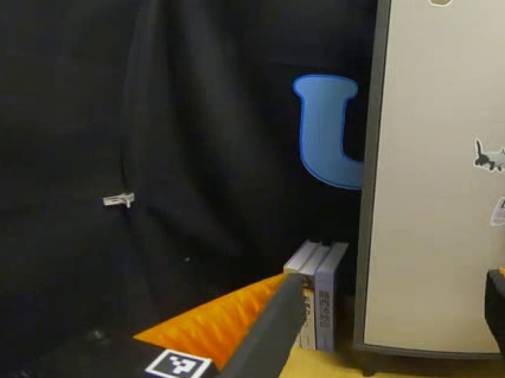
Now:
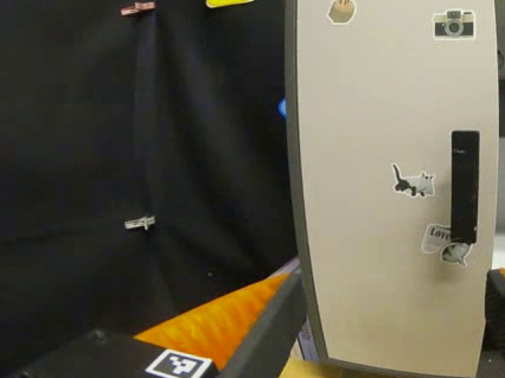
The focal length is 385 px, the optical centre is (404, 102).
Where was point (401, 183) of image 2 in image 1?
[481, 157]
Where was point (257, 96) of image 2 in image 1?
[268, 72]
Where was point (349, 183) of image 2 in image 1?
[427, 156]
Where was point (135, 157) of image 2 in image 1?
[121, 126]
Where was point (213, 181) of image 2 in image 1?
[206, 159]
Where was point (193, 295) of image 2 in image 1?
[169, 282]
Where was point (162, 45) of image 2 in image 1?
[166, 8]
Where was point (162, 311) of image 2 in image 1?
[137, 299]
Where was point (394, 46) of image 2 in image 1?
[487, 33]
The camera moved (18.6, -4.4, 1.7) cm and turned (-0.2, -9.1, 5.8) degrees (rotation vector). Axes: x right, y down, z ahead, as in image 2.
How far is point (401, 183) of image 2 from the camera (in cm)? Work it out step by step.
In image 1: (481, 157)
Lens distortion: too large to triangulate
Estimated depth ≈ 45.4 cm
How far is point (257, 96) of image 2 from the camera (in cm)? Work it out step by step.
In image 1: (268, 72)
Lens distortion: too large to triangulate
Estimated depth ≈ 95.1 cm
